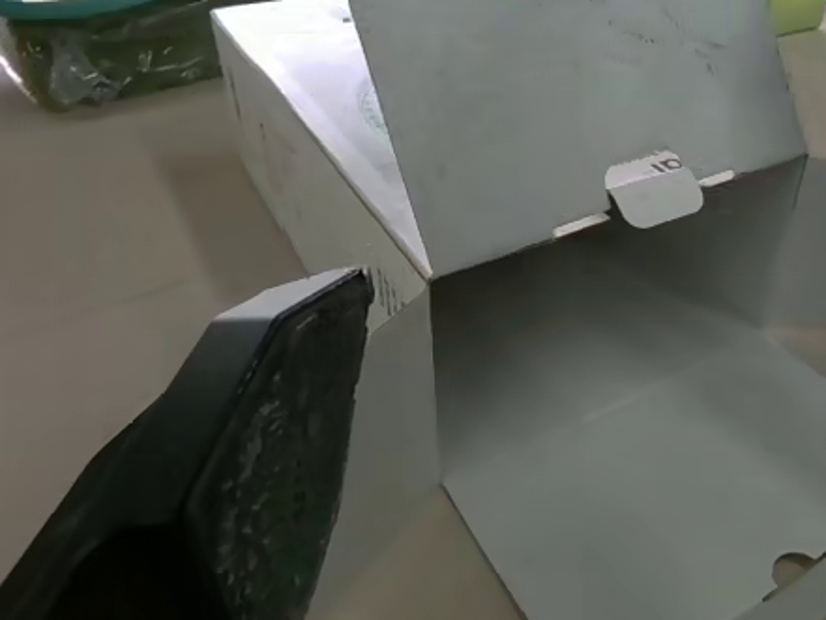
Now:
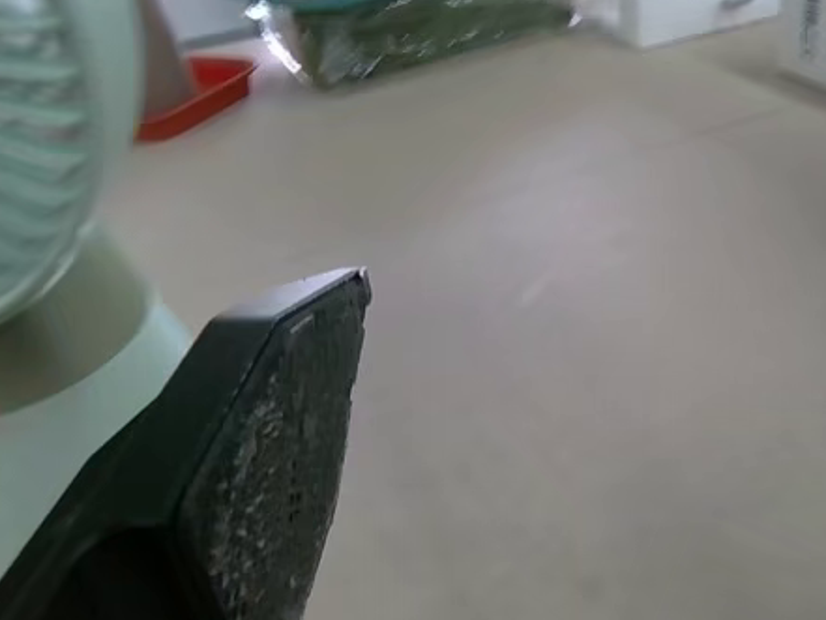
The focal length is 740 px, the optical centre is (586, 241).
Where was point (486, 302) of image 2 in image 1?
hidden
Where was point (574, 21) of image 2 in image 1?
hidden
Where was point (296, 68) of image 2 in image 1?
[20, 82]
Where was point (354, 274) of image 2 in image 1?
on the gripper
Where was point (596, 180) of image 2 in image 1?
hidden
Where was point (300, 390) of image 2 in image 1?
on the gripper
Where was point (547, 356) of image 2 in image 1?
hidden
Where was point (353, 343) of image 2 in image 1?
on the gripper
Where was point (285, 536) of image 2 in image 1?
on the gripper
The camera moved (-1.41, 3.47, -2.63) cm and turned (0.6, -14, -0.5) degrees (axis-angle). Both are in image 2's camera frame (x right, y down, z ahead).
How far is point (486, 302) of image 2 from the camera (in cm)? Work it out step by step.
Same point in image 1: hidden, so can't triangulate
Depth by eye ~ 30.7 cm
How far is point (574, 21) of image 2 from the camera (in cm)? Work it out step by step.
Same point in image 1: hidden, so can't triangulate
Depth by eye ~ 60.3 cm
